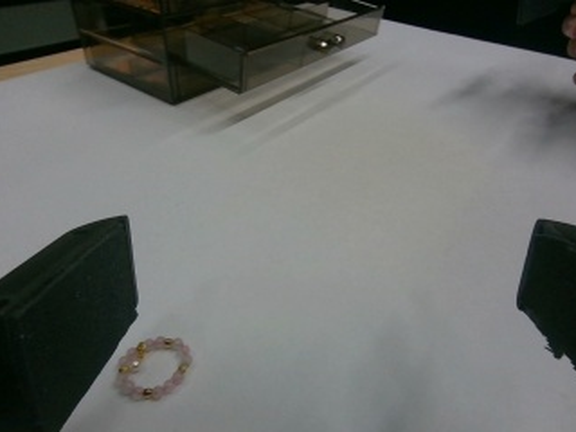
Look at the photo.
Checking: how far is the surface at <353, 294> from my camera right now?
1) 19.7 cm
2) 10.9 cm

1

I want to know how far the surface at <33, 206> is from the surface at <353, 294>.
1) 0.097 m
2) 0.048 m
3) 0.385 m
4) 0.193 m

4

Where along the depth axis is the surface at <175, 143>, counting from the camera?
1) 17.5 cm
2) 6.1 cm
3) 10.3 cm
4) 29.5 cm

4

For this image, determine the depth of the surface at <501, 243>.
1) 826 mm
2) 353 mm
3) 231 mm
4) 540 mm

3

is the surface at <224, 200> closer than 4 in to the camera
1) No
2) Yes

1

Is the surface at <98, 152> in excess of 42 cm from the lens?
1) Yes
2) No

2

